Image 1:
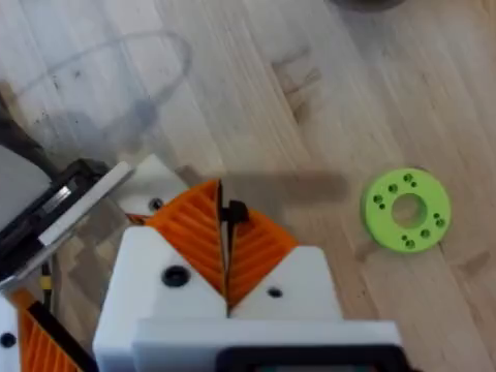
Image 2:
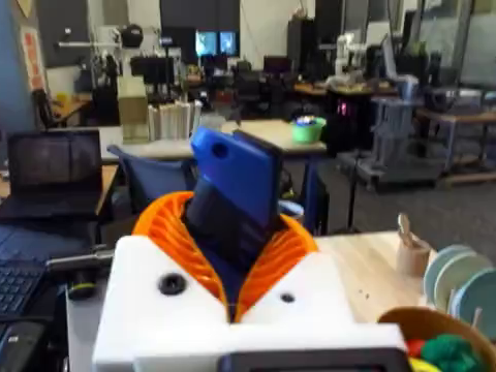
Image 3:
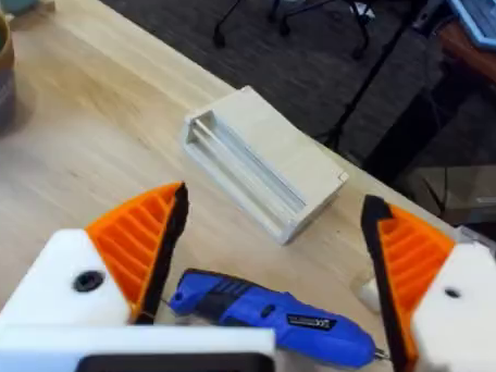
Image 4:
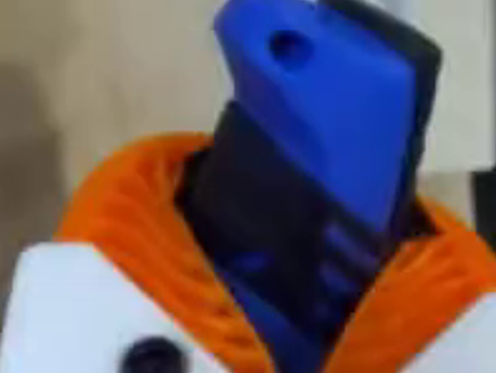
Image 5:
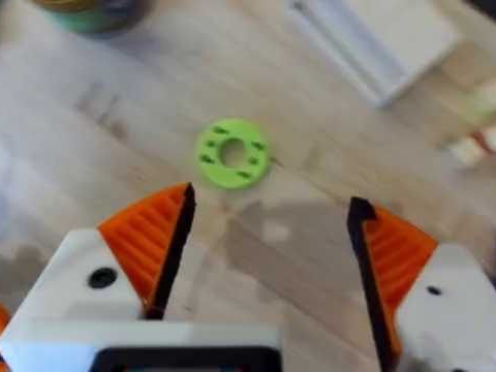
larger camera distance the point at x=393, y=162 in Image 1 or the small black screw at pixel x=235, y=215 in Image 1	the point at x=393, y=162 in Image 1
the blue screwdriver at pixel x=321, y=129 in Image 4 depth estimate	6.5 inches
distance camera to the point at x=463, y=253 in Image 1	16.9 inches
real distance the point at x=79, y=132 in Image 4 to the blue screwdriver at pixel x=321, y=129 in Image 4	5.8 inches
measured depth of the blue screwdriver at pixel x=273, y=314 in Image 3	14.8 inches
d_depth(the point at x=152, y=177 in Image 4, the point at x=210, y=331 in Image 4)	1.2 inches
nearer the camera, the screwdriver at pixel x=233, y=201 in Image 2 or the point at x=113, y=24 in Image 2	the screwdriver at pixel x=233, y=201 in Image 2
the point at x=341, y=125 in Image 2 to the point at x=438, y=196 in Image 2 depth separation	23.5 inches
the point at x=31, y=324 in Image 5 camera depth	5.1 inches
